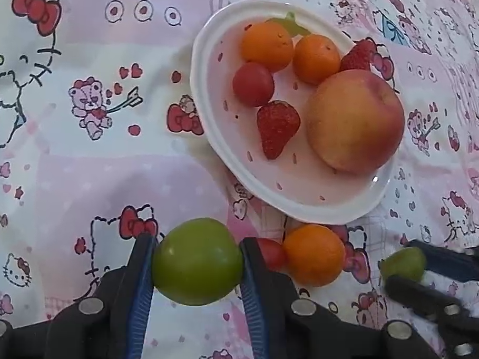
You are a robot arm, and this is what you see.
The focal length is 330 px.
[request] If someone dragged the smooth green fruit located at (198, 268) to the cherry tomato located at (252, 84), would that drag bring the object closer to the camera or farther from it?
A) closer
B) farther
[reply] B
[request] When the smooth green fruit located at (198, 268) is moved to the cherry tomato located at (252, 84), is the motion up or down in the image?
A) up
B) down
[reply] A
[request] Is the width of the cherry tomato located at (252, 84) smaller than 20mm?
A) No
B) Yes
[reply] A
